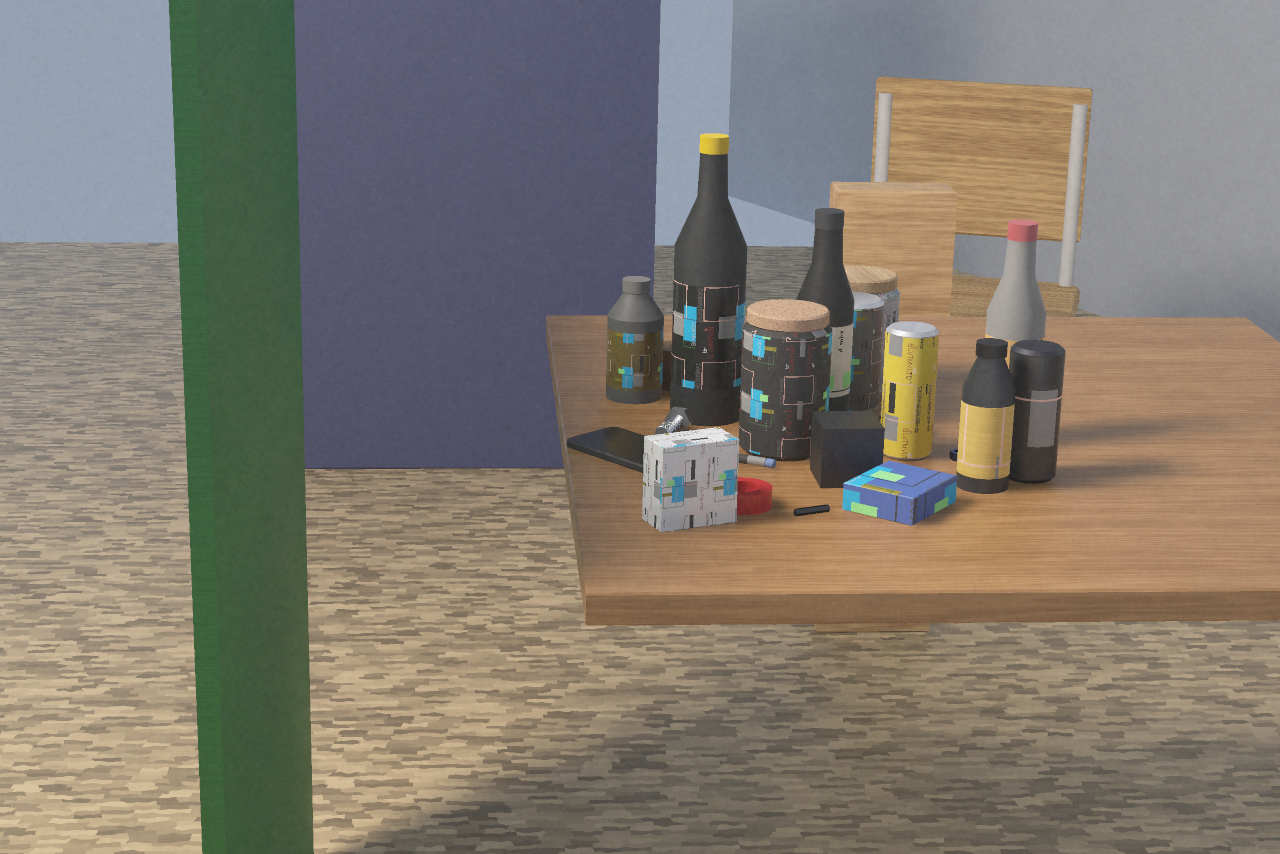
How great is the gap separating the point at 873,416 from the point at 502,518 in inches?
89.02

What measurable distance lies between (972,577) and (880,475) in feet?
0.677

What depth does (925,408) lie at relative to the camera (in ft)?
7.212

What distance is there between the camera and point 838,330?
2266 millimetres

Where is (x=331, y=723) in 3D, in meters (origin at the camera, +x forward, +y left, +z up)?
(3.417, 0.479, -0.460)

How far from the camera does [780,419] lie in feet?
7.173

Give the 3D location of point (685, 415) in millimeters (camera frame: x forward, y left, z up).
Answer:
(2282, -47, 12)

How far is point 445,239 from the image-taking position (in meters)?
4.496

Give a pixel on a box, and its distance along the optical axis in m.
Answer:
[899,492], 2.034 m

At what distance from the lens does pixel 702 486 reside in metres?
2.000

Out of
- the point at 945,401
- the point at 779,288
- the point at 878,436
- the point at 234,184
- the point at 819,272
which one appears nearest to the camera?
the point at 234,184

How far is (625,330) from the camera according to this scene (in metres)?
2.365

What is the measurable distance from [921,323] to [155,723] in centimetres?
167.4

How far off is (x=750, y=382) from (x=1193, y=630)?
1.923 meters

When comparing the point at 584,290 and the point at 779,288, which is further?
the point at 779,288

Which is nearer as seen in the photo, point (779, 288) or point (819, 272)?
point (819, 272)

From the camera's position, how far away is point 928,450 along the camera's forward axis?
221.7cm

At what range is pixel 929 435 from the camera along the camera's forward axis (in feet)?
7.260
